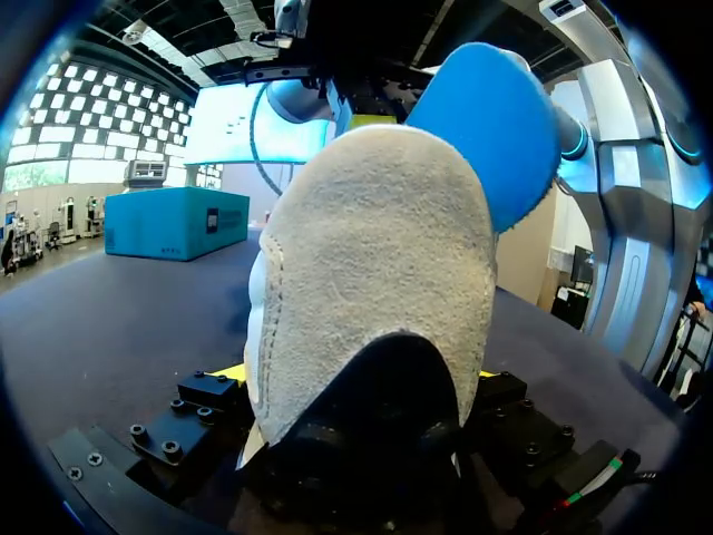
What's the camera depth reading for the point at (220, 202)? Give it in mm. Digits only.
469
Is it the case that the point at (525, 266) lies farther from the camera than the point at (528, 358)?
yes
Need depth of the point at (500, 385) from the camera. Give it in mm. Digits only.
68
